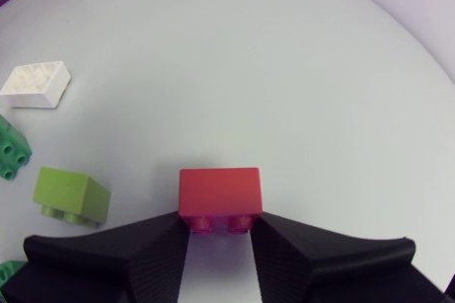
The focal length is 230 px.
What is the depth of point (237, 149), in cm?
13.8
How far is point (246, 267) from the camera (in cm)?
11.0
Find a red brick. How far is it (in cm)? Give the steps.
Position in the image: (220, 193)
Edge pixels: (178, 202), (260, 199)
Apparent size = √((260 - 178)² + (202 - 199)²) = 82 px
Physical size ≈ 3.4 cm
Distance = focal length · physical size / apparent size = 230 · 3.4 / 82 = 9.5 cm
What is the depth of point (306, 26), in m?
0.212
